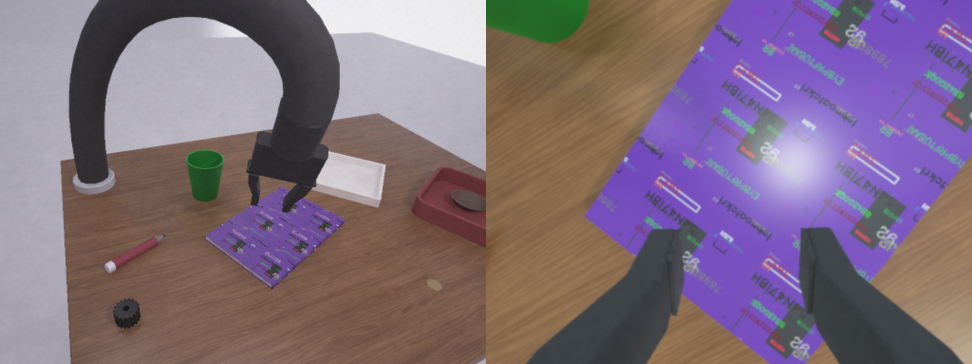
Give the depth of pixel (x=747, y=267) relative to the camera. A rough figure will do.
I'd estimate 249 millimeters.

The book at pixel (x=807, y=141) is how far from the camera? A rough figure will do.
Around 241 millimeters.

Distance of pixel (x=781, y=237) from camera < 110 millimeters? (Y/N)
N

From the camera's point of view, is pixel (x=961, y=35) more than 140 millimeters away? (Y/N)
Y

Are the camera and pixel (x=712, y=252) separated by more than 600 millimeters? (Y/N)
N

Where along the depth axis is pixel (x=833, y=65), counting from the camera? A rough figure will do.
The camera is 238 millimeters from pixel (x=833, y=65).

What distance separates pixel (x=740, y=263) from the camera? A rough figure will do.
Approximately 250 millimeters.

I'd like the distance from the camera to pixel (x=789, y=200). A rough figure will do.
I'd estimate 244 millimeters.

